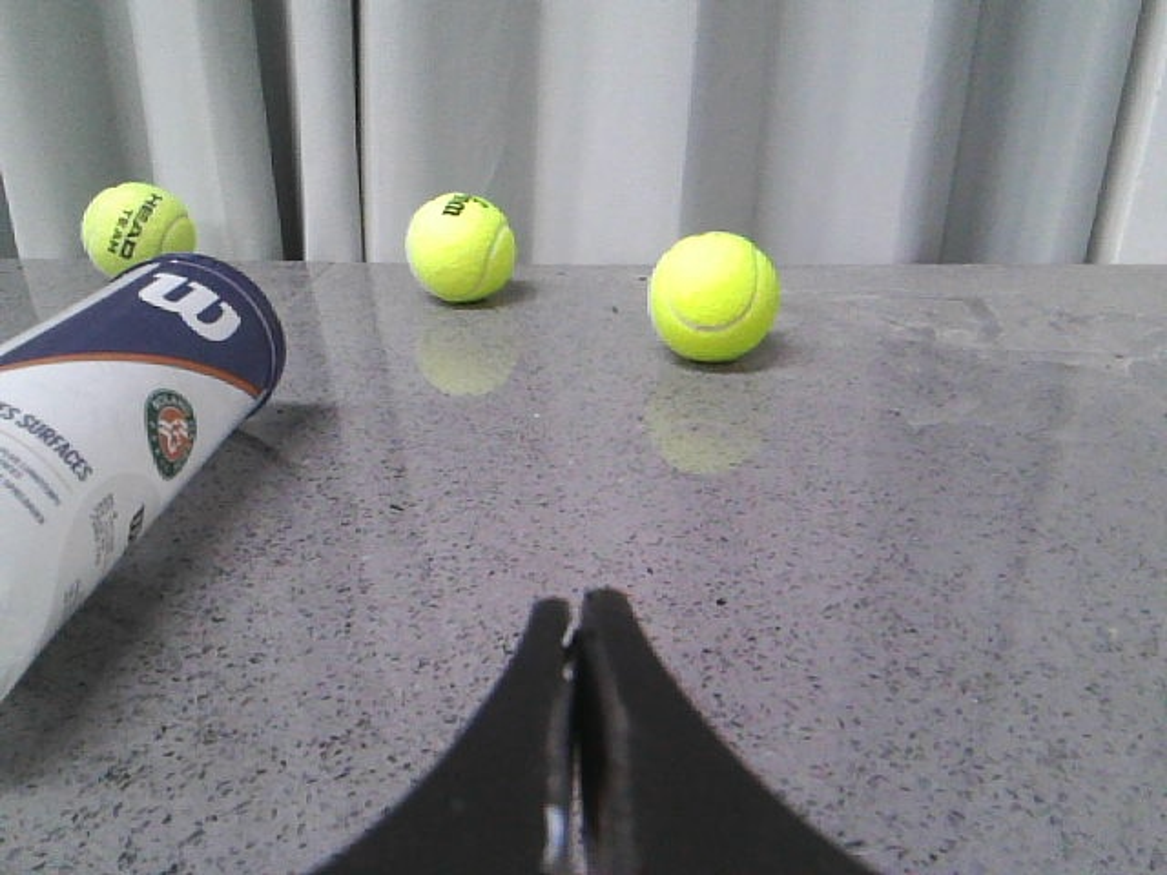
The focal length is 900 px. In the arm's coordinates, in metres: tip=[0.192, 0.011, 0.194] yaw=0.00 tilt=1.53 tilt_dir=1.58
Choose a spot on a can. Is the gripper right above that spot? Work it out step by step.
Can: at (110, 458)
Where the gripper would land: below the image
Gap right in the image ≈ -0.146 m
Gap up in the image ≈ 0.146 m
Image right, in the arm's axes = (cos(yaw), sin(yaw)) = (cos(0.00), sin(0.00)) = (1.000, 0.000)
Image up, in the arm's axes = (-sin(yaw), cos(yaw)) = (0.000, 1.000)
Move = gap right × image right + gap up × image up = -0.146 × (1.000, 0.000) + 0.146 × (0.000, 1.000) = (-0.146, 0.146) m
New position = tip + move = (0.192, 0.011) + (-0.146, 0.146) = (0.046, 0.157) m
Length of the move = √((-0.146)² + 0.146²) = 0.206 m
Lined up (within 0.02 m)? 0.206 ≥ 0.02, so no
